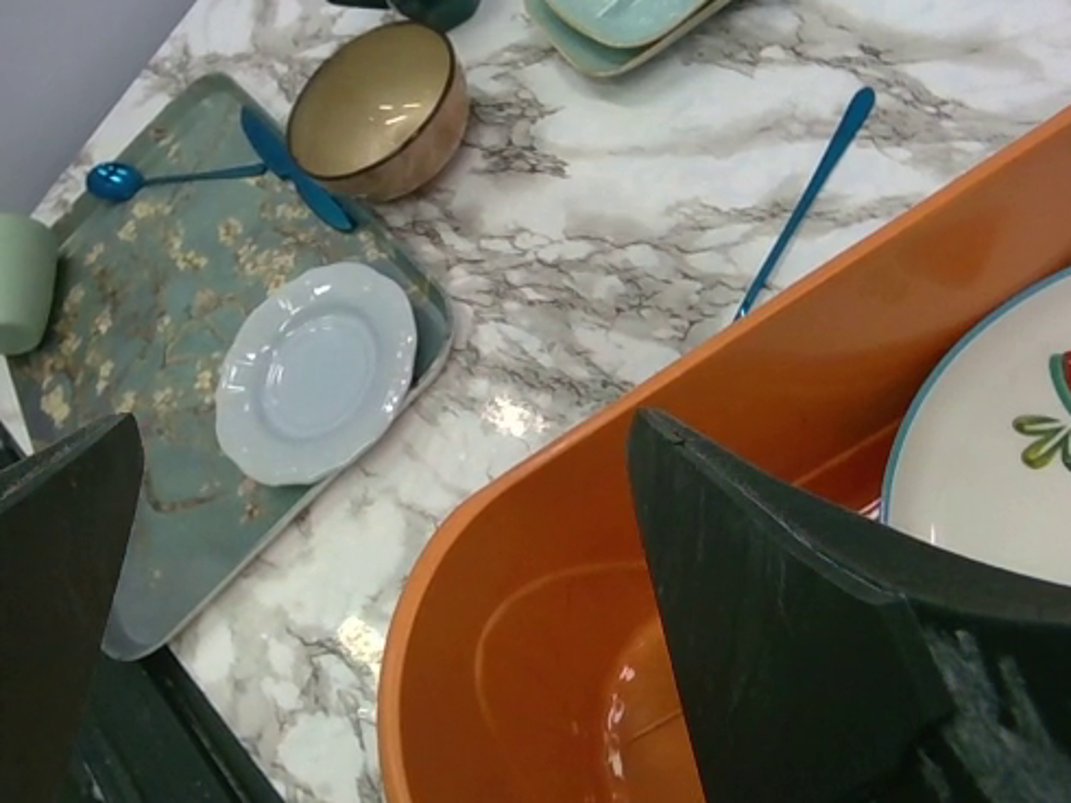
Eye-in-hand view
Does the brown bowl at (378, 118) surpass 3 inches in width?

yes

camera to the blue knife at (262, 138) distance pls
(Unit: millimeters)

Close to 705 millimeters.

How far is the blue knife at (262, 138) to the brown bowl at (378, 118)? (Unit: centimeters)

That's roughly 13 centimeters.

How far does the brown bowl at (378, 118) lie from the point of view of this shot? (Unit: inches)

It's 24 inches away.

